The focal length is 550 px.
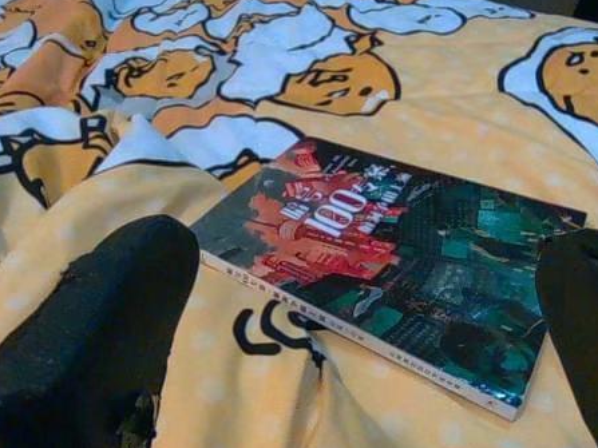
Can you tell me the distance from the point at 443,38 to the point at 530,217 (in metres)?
0.280

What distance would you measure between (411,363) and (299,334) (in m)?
0.053

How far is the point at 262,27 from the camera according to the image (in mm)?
633

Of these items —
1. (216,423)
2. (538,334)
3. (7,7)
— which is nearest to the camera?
(216,423)

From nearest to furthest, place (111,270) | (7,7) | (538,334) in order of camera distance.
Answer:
(111,270) < (538,334) < (7,7)

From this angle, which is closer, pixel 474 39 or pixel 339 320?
pixel 339 320

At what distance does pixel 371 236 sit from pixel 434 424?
0.377ft

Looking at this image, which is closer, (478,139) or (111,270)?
(111,270)

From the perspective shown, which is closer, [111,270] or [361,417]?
[111,270]

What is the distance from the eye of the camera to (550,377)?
246 millimetres

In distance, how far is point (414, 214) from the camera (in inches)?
12.91

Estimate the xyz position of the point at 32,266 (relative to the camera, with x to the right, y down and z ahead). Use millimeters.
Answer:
(-132, 21, 278)

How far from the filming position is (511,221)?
316 mm

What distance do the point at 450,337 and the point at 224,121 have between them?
282 mm

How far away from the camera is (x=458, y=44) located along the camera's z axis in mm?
514

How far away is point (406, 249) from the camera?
0.307 m

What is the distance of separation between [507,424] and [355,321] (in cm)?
8.1

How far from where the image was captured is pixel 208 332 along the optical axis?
0.251 meters

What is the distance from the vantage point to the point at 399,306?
0.905 ft

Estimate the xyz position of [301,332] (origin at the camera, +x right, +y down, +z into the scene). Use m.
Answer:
(0.001, 0.049, 0.250)

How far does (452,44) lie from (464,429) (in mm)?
392

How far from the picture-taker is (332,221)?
327mm

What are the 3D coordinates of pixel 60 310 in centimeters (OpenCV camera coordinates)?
(-2.9, 1.1, 6.9)
